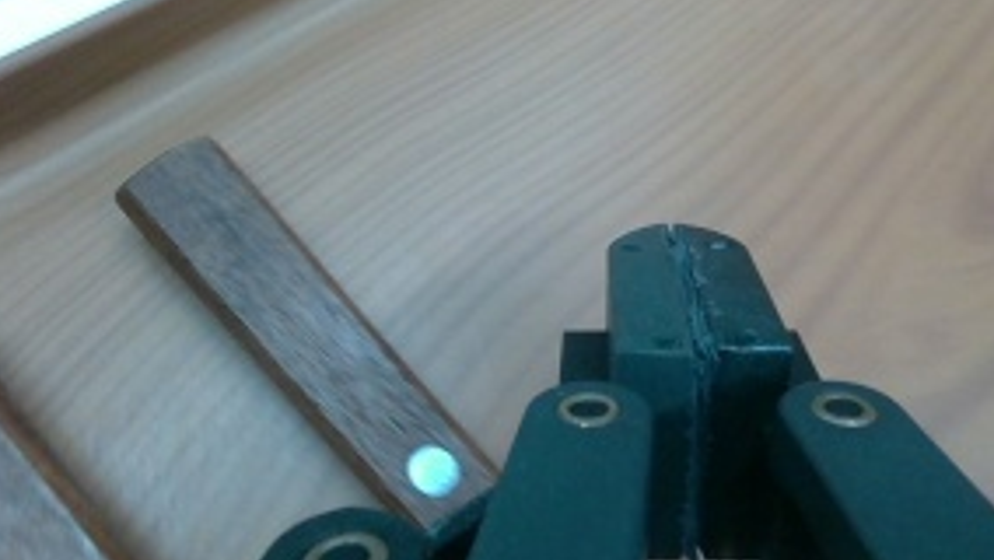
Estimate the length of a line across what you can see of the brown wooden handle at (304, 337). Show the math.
Real size ≈ 1.5 cm
Edges: (269, 369), (347, 299)
Apparent size = sqrt((347 - 269)^2 + (369 - 299)^2) = 105 px
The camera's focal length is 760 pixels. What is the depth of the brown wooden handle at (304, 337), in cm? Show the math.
Distance = focal length * real size / apparent size = 760 * 1.5 / 105 = 10.9 cm
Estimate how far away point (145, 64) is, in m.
0.123
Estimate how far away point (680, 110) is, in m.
0.149
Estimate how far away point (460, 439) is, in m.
0.112
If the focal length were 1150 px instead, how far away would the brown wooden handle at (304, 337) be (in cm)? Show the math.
Distance = focal length * real size / apparent size = 1150 * 1.5 / 105 = 16.4 cm
